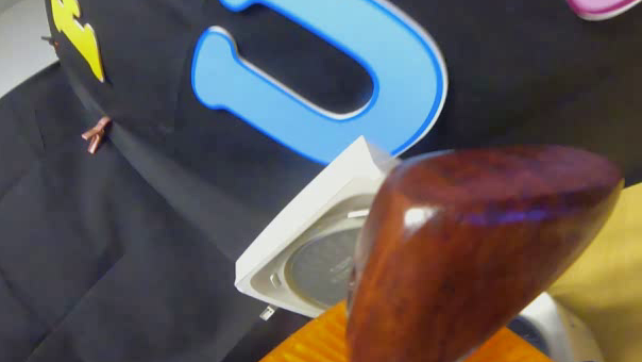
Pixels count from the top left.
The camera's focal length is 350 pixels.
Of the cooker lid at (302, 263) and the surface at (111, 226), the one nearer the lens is the cooker lid at (302, 263).
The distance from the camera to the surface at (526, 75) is 250 millimeters.
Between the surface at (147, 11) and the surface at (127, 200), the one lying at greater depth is the surface at (127, 200).
